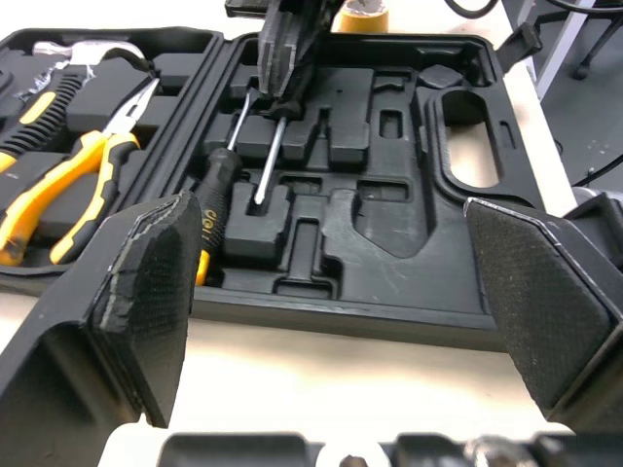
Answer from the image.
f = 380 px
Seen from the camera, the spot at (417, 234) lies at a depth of 19.7 centimetres.
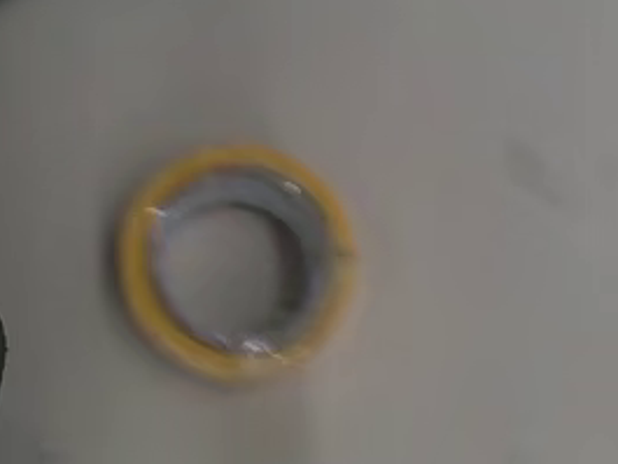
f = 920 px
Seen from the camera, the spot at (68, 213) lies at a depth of 18.1 centimetres.
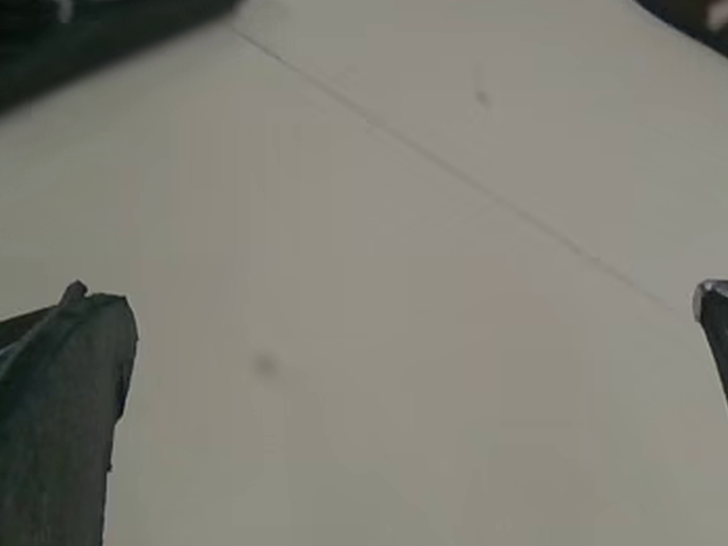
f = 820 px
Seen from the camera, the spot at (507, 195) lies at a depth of 35.1 centimetres.
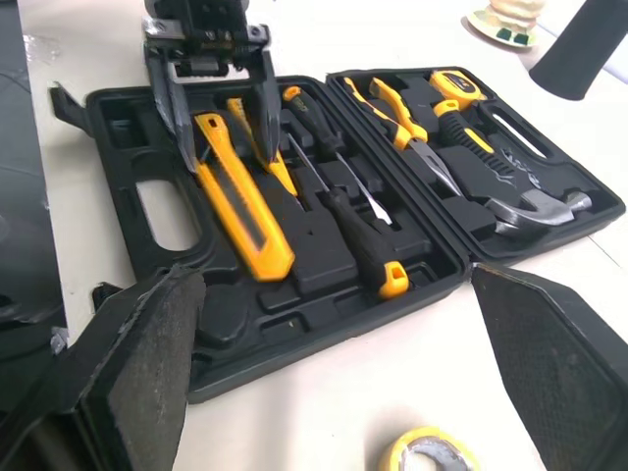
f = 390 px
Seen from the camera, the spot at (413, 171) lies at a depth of 28.1 centimetres.
